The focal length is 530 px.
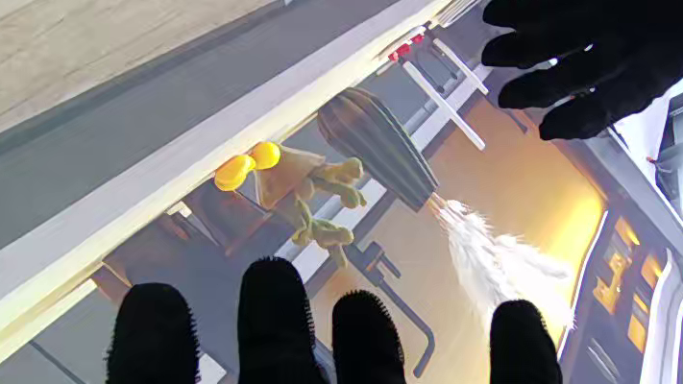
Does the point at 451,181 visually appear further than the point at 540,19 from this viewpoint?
Yes

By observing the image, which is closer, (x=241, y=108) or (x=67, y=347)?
(x=67, y=347)

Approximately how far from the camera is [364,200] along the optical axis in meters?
0.662

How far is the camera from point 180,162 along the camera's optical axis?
56.4cm

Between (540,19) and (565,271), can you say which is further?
(565,271)

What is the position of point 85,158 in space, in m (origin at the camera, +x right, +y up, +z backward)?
(-0.232, 0.028, -0.516)

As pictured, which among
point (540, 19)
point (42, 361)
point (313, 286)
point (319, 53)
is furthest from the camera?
point (319, 53)

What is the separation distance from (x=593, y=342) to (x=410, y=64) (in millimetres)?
540

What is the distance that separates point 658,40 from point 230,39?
0.509 metres

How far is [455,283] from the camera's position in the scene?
687 millimetres

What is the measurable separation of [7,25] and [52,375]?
0.256 meters

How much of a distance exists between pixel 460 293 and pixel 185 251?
0.357 metres

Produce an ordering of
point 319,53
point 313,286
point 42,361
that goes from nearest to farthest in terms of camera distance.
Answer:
1. point 42,361
2. point 313,286
3. point 319,53

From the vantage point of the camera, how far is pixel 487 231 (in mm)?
770

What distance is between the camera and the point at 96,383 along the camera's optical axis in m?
0.435

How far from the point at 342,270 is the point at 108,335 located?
0.246 metres

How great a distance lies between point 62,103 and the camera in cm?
52.1

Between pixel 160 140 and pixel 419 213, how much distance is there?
13.05 inches

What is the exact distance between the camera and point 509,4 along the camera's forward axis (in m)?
0.313

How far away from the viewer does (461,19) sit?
995 millimetres

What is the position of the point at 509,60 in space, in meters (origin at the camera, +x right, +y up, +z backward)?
(0.099, 0.077, -0.306)

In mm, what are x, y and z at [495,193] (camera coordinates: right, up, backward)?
(248, -2, -823)

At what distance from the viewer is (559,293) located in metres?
0.810
